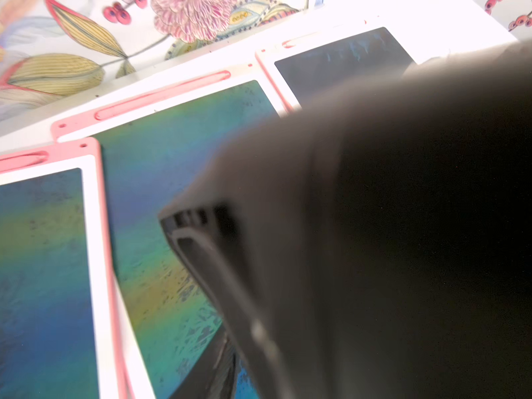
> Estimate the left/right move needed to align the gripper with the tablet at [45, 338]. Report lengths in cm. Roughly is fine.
15 centimetres to the left
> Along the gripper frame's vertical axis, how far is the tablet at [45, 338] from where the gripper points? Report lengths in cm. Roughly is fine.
5 centimetres down
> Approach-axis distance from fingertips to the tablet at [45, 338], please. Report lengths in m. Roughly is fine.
approximately 0.02 metres
